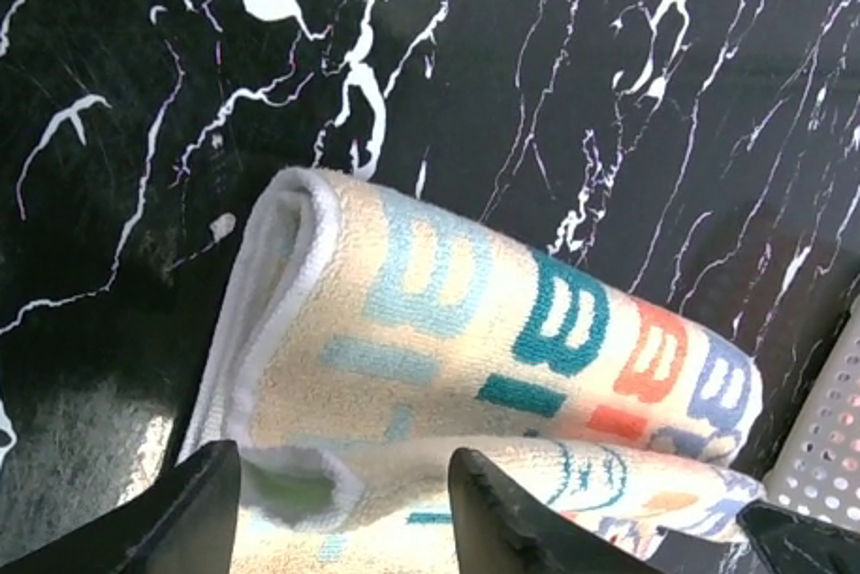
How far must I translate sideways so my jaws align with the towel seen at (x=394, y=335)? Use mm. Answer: right by 11 millimeters
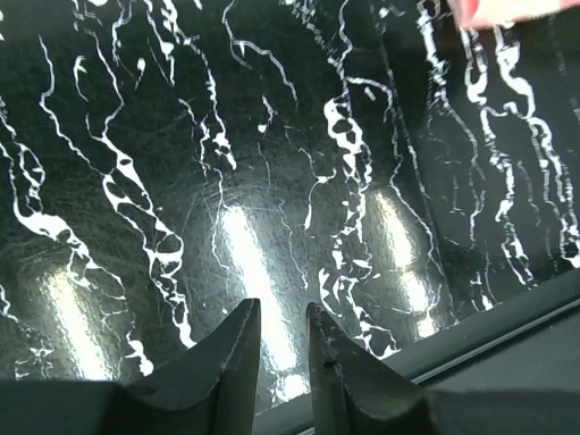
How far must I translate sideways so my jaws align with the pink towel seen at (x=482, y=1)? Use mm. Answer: right by 125 millimeters
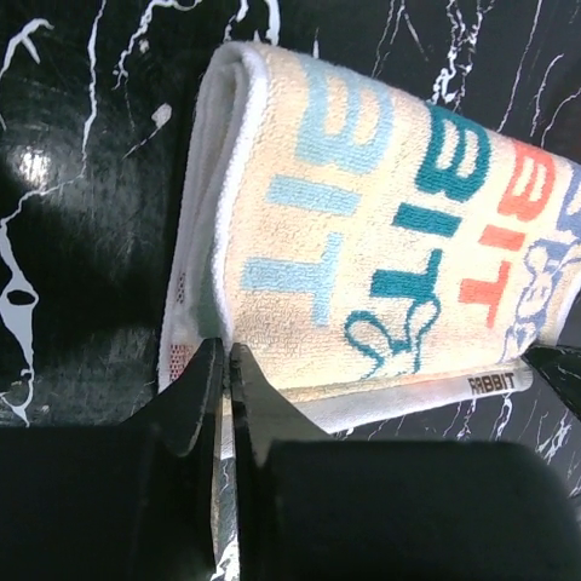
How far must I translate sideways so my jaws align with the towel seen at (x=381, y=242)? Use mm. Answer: right by 57 millimeters
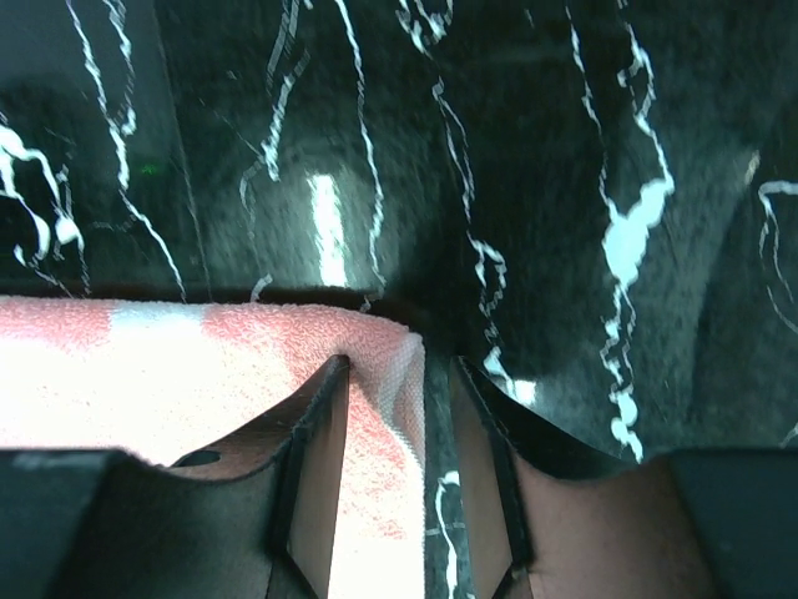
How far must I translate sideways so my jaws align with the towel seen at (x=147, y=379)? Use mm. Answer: left by 86 millimeters
